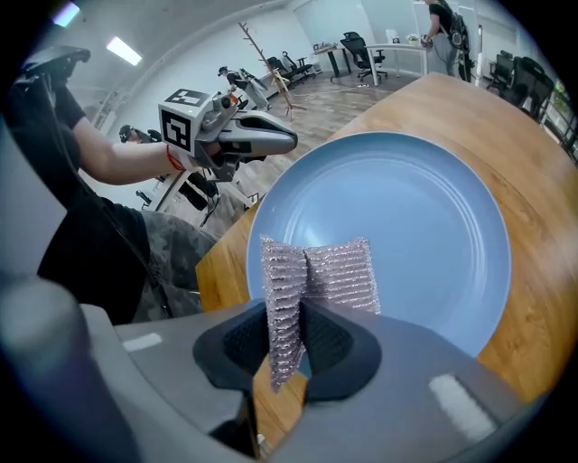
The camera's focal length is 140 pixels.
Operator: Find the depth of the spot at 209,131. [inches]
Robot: 5.5in
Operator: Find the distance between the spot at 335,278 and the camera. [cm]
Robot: 11.7cm
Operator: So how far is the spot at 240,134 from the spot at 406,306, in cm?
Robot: 25.9cm
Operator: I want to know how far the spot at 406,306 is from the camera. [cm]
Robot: 8.6cm
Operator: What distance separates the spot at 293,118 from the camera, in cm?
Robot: 183.0cm
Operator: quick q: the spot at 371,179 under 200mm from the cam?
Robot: Yes
